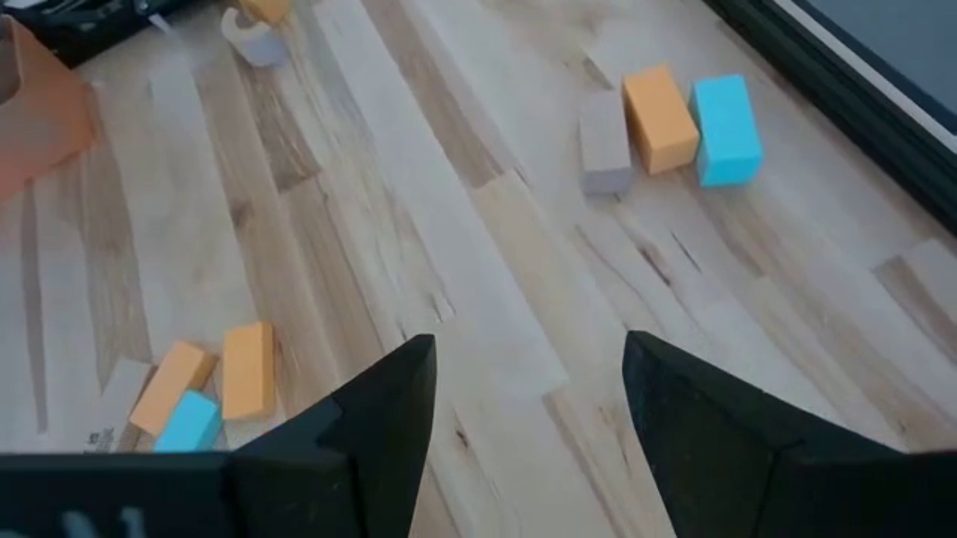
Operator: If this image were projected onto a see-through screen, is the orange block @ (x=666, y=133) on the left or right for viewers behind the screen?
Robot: Left
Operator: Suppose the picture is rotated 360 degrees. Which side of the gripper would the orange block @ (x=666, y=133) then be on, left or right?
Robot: Right
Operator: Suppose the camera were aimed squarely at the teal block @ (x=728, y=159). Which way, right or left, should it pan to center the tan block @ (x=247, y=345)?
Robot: Left
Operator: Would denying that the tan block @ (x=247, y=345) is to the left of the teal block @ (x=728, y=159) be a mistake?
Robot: Yes
